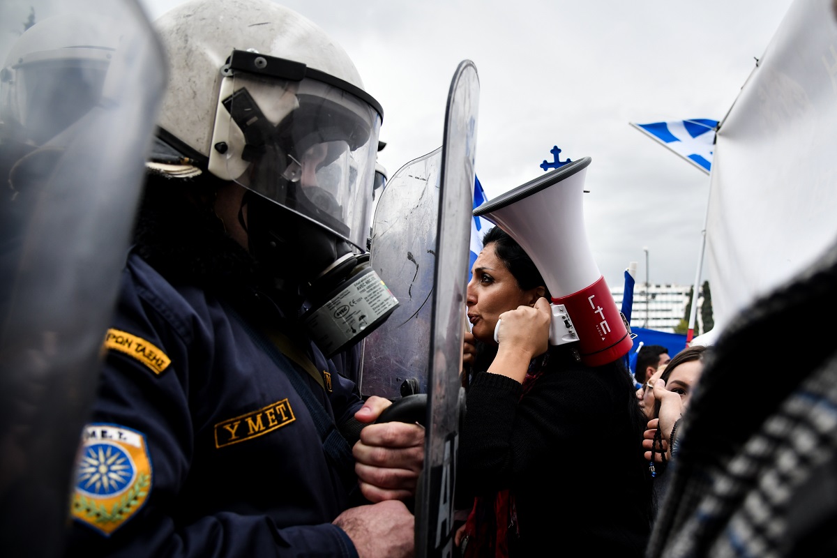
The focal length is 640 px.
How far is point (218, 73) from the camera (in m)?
0.89
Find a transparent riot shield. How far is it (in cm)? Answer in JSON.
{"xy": [403, 280], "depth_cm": 108.5}
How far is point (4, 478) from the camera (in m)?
0.39
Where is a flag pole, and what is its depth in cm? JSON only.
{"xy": [697, 280], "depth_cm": 296.2}
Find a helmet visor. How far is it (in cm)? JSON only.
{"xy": [301, 149], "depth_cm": 89.9}
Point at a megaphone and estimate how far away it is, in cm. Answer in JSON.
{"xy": [564, 261], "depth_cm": 115.0}
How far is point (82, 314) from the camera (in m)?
0.41
